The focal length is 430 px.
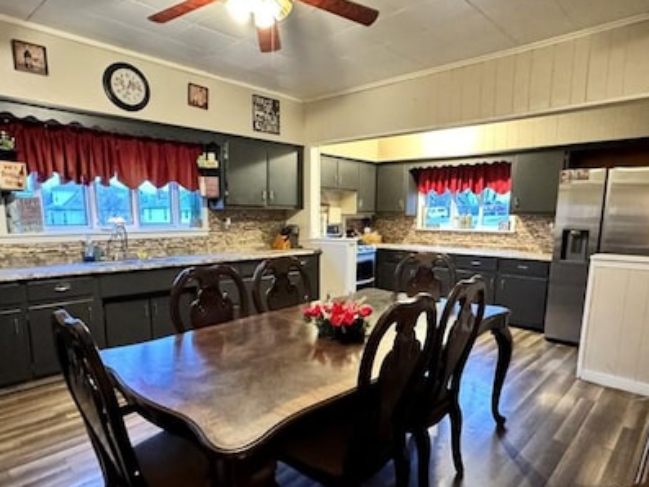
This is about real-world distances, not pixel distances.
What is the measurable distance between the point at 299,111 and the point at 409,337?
4.20 metres

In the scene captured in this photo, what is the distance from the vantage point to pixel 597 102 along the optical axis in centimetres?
310

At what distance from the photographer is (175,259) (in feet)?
13.3

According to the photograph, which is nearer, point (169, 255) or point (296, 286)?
point (296, 286)

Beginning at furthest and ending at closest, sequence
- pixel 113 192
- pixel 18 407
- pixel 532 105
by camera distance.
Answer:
pixel 113 192 > pixel 532 105 > pixel 18 407

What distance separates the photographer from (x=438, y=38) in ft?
10.9

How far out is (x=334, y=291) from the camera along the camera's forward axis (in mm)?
5203

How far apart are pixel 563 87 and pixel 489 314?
1929mm

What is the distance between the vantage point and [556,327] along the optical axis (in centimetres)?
427

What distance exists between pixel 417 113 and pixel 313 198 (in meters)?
1.65

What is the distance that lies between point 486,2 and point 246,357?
2585mm

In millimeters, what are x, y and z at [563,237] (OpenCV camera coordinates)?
(2397, -36, 4278)

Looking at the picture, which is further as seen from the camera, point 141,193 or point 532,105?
point 141,193

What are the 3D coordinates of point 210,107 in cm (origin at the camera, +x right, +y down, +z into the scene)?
(-112, -131, 433)

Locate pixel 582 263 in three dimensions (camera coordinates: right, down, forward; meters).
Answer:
(2.52, 0.22, 4.13)

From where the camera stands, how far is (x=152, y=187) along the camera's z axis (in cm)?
422

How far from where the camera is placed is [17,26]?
10.5ft

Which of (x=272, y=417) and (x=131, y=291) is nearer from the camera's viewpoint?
(x=272, y=417)

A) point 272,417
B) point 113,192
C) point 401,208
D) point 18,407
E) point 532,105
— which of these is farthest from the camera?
point 401,208

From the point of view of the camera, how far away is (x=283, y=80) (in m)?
4.46

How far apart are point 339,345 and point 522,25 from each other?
2.63 m

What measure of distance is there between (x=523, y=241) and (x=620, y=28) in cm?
273

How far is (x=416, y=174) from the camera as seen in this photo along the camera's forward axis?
6.08 m
